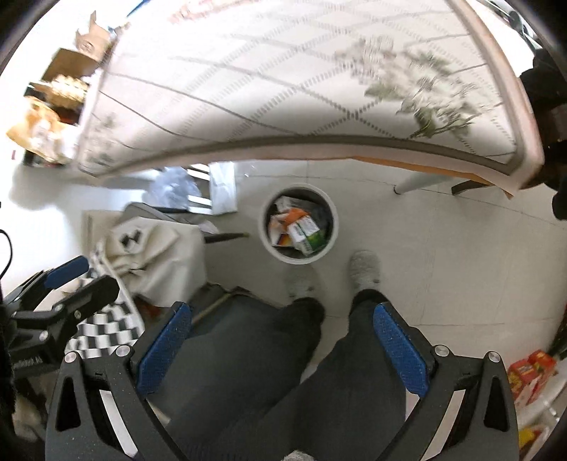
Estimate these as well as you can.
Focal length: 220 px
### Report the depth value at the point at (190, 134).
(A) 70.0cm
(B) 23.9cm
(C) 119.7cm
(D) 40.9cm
(B) 23.9cm

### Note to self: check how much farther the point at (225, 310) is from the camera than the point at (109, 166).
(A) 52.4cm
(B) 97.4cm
(A) 52.4cm

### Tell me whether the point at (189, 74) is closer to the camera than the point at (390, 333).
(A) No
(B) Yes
(A) No

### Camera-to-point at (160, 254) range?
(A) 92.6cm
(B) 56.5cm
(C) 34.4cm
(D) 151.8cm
(B) 56.5cm

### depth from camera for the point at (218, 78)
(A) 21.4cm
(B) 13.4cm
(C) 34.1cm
(A) 21.4cm

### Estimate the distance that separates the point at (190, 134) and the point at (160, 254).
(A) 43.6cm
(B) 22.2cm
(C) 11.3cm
(A) 43.6cm

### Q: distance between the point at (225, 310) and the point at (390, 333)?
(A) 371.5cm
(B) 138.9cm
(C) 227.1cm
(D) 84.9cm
(D) 84.9cm

